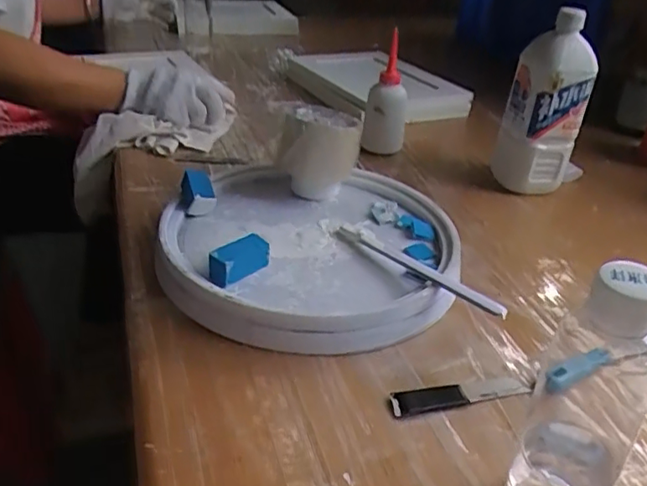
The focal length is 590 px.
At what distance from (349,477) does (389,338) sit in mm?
139

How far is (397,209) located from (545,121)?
0.738 feet

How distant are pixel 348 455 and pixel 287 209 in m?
0.303

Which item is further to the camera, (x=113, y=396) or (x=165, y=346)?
(x=113, y=396)

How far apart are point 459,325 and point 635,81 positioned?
70.8cm

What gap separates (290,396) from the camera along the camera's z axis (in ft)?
1.437

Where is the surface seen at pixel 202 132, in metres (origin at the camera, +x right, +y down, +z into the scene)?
(-0.177, -0.161, 0.856)

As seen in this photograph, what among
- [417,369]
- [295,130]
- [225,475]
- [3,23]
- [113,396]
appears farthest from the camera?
[113,396]

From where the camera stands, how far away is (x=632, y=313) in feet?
0.889

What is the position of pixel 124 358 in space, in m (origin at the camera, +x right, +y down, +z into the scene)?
(-0.446, 0.258, 1.312)

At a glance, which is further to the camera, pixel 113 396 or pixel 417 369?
pixel 113 396

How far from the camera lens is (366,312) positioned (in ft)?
1.568

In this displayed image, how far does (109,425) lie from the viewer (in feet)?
4.554

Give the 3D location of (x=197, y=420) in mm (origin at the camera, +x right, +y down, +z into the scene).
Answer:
(-90, 127, 419)

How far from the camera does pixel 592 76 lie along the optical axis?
695 mm

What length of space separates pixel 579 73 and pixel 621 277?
1.614ft

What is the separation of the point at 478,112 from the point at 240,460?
0.815 meters

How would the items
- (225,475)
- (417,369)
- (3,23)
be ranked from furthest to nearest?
(3,23)
(417,369)
(225,475)

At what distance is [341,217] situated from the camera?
65.0 centimetres

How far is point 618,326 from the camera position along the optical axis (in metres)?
0.274

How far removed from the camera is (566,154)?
75.7 cm

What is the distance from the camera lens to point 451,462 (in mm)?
403

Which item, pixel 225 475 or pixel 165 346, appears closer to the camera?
pixel 225 475
